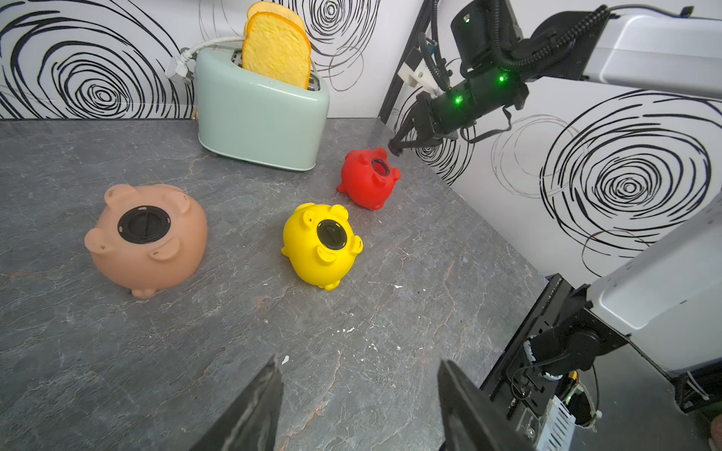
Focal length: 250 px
From the wrist camera, does the red piggy bank show up left or right of the gripper?
Right.

What's the remaining forward stroke to the red piggy bank, in centimetres?
42 cm.

